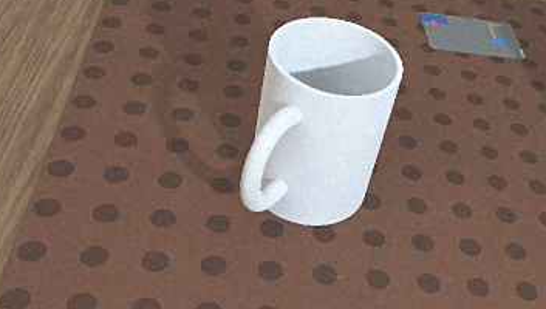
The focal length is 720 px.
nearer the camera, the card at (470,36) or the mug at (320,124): the mug
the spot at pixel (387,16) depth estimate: 60.5 cm
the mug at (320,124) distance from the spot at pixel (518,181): 18.0 cm
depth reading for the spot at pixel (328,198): 40.9 cm
